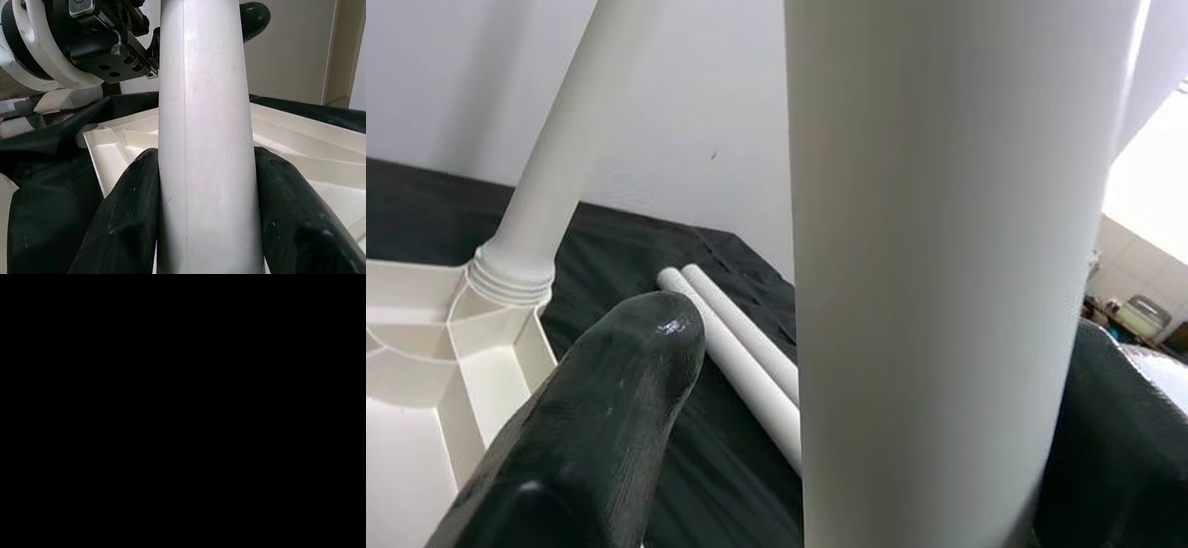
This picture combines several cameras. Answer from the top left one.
Q1. Estimate the distance between the camera and the leg at <203, 143>. Measure in inches. Number only.
A1. 2.8

Q2. Depth of pixel <220, 242> from the viewer in inches? Number only.
A2. 2.5

Q3. The leg at <203, 143> to pixel <269, 168>, how far in inches? Number only.
A3. 0.9

Q4. Which is the closer of the two, pixel <61, 73> or pixel <138, 27>?
A4. pixel <61, 73>

Q5. Along the viewing direction, how far away is pixel <269, 168> in inches? Number only.
A5. 2.8

Q6. Measure pixel <273, 220> to pixel <220, 242>, straight line. Measure in inches. Number only.
A6. 0.6

Q7. what is distance between pixel <54, 54> and pixel <61, 73>
Measure in inches. Number only.
A7. 0.4

Q8. How far away from the viewer does pixel <54, 54> sit in inches? Number only.
A8. 4.9

